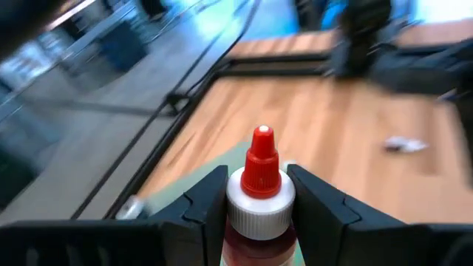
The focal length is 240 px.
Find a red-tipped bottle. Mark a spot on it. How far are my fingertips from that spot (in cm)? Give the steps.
Where the fingertips would meet: pixel (260, 177), depth ≈ 11.0 cm
Red-tipped bottle: pixel (260, 177), depth ≈ 8.4 cm
Forward = object depth - fingertip depth = 8.4 - 11.0 = -2.6 cm
Right of the fingertips ≈ -0.2 cm
Down from the fingertips ≈ -0.4 cm
Distance = √(forward² + right² + down²) = √((-2.6)² + (-0.2)² + (-0.4)²) = 2.6 cm
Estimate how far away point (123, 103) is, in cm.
259.9
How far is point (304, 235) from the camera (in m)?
0.084
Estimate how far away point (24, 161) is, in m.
2.177
